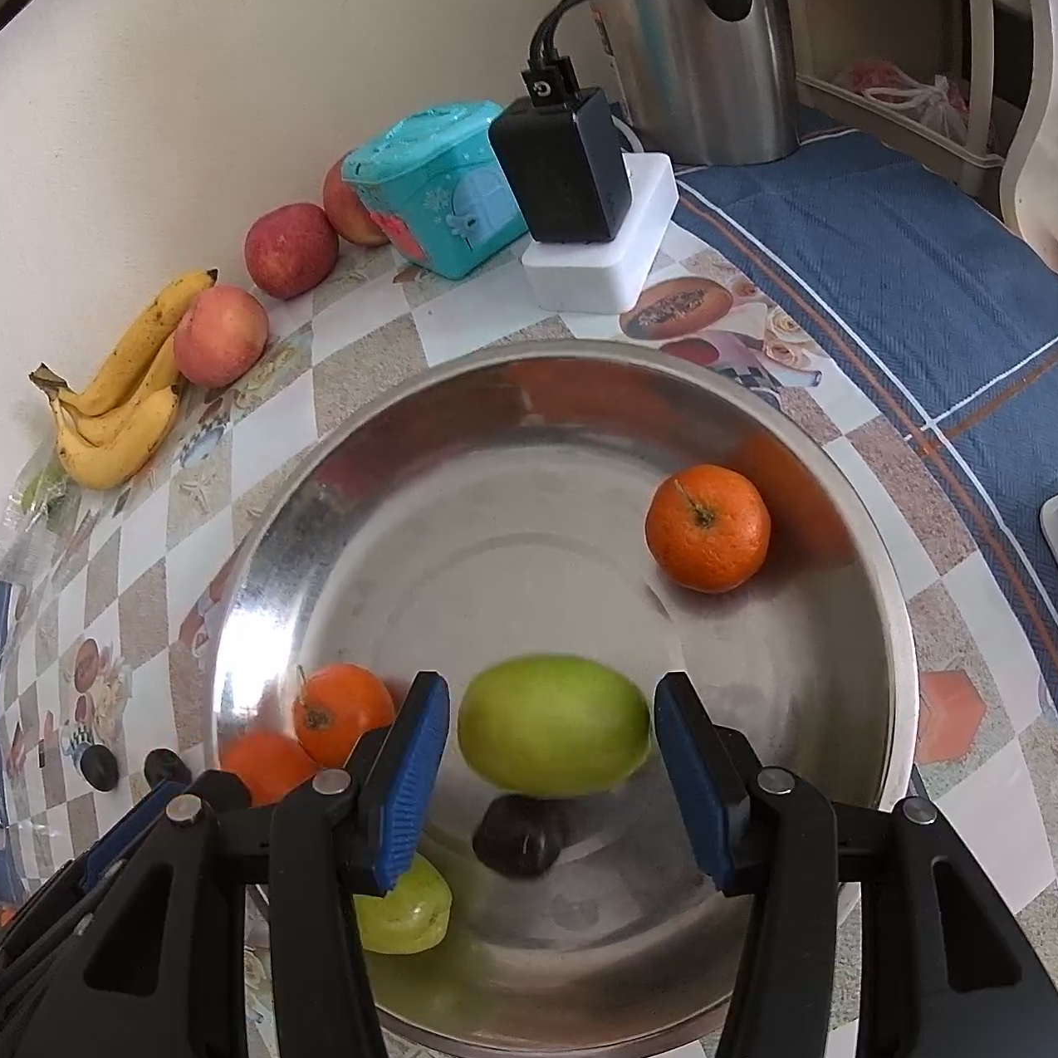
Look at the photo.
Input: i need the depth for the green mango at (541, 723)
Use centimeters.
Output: roughly 10.9 centimeters
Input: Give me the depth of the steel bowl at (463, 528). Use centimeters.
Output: roughly 19.0 centimeters
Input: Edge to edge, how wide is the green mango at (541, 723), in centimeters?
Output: roughly 4.6 centimeters
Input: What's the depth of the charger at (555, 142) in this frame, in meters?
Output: roughly 0.142 meters
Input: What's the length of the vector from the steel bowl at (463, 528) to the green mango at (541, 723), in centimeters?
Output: roughly 9.8 centimeters
